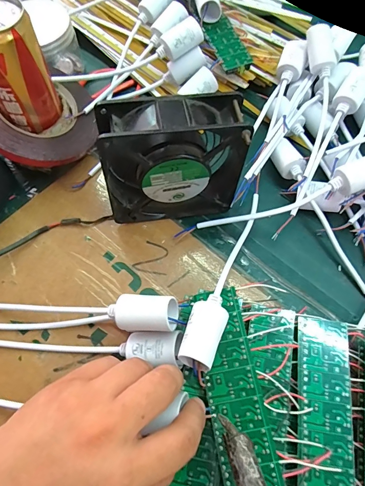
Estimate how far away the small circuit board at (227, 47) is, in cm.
40.7
